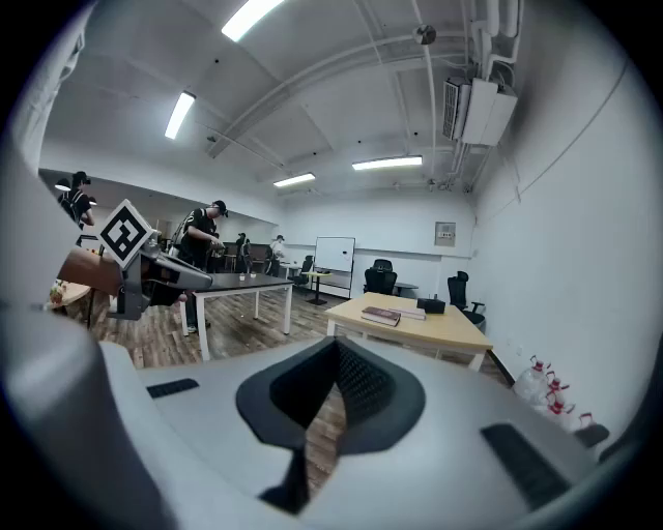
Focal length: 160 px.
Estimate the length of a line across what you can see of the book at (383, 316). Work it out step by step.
Actual size ≈ 22.1 cm
Opposite edges: (363, 311), (399, 320)
Apparent size = √((399 − 363)² + (320 − 311)²) = 37 px
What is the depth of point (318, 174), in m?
3.736
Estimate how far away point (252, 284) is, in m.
1.524
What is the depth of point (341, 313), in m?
0.988
